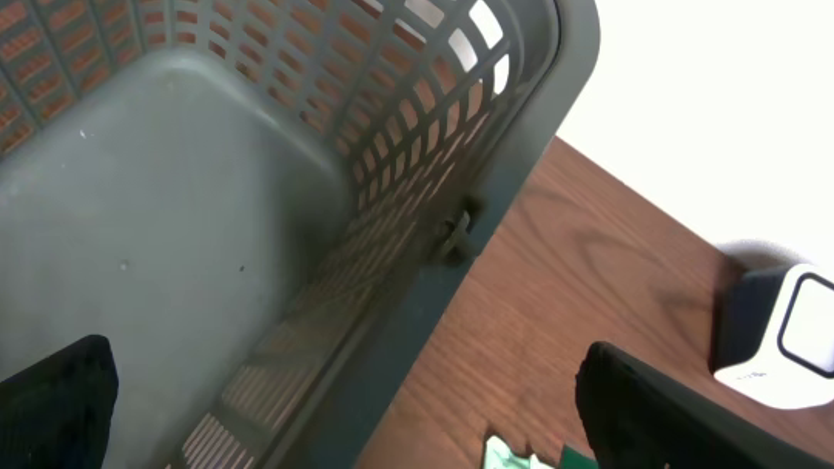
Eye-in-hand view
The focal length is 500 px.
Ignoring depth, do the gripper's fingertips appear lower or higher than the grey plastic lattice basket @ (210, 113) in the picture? Lower
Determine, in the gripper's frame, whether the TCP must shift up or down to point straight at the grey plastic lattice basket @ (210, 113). Down
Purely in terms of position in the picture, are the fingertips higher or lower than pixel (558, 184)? Lower
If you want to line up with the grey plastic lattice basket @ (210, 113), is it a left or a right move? Left
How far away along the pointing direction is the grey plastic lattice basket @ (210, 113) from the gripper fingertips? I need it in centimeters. About 37.0 cm
